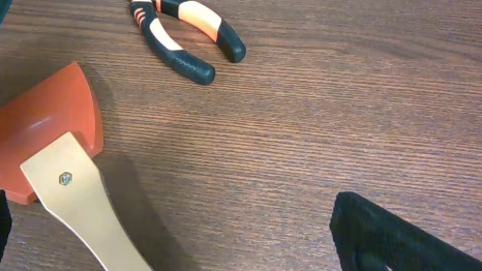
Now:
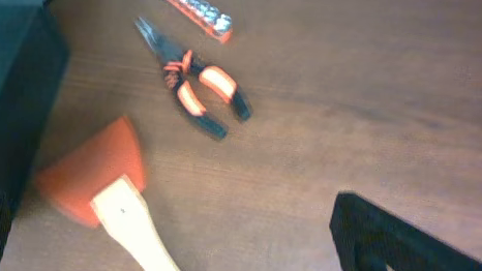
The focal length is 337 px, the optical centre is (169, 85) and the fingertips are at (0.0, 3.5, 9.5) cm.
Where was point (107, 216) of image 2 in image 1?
[42, 187]
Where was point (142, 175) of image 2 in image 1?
[96, 131]
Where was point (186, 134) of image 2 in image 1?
[161, 80]
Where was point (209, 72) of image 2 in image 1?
[189, 6]
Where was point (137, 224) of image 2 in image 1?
[86, 196]
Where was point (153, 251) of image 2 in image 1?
[109, 232]
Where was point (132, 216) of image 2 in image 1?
[79, 186]
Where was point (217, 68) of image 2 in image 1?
[199, 3]
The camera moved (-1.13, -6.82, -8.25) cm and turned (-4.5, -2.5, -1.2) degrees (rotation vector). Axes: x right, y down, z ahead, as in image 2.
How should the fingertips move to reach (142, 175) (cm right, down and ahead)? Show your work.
Match in image 1: (96, 131)
Lens distortion: small
Without the rotation = (96, 131) rotated by (4.5, 2.5, 1.2) degrees = (111, 103)
Parallax in y = 103 − 175 = -72 px
Pixels from centre = 103 − 85 = 18 px
Depth = (focal length × move down − pixels from centre × move ahead) / parallax = (337 × (-6.82) − 18 × (-8.25)) / (-72) = (-2298.34 − (-148.5)) / (-72) = -2149.84 / (-72) = 29.9 cm
Right of the camera = (x − centre x) × depth / focal length = (142 − 169) × 29.9 / 337 = -2.4 cm
Down from the camera = (y − centre y) × depth / focal length = (175 − 85) × 29.9 / 337 = 8.0 cm
From the fingertips = (right, down, depth) − fingertips = (-2.4, 8.0, 29.9) − (0.0, 3.5, 9.5) = (-2.4, 4.5, 20.4) cm
Between the fingers? no
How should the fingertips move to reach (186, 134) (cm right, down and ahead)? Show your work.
Match in image 1: (161, 80)
Lens distortion: small
Without the rotation = (161, 80) rotated by (4.5, 2.5, 1.2) degrees = (176, 53)
Parallax in y = 53 − 134 = -81 px
Pixels from centre = 53 − 85 = -32 px
Depth = (focal length × move down − pixels from centre × move ahead) / parallax = (337 × (-6.82) − (-32) × (-8.25)) / (-81) = (-2298.34 − 264) / (-81) = -2562.34 / (-81) = 31.6 cm
Right of the camera = (x − centre x) × depth / focal length = (186 − 169) × 31.6 / 337 = 1.6 cm
Down from the camera = (y − centre y) × depth / focal length = (134 − 85) × 31.6 / 337 = 4.6 cm
From the fingertips = (right, down, depth) − fingertips = (1.6, 4.6, 31.6) − (0.0, 3.5, 9.5) = (1.6, 1.1, 22.1) cm
Between the fingers? no
